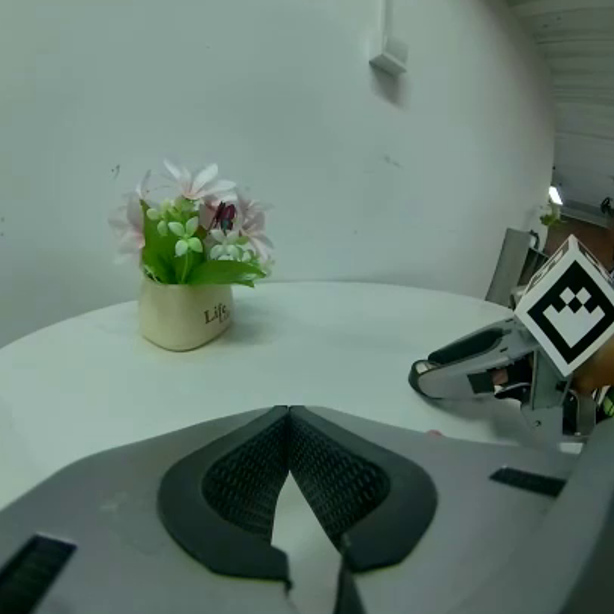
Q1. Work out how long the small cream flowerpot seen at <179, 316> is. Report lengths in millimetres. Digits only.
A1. 108

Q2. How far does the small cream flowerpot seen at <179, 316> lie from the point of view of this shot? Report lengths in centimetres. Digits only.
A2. 23.2

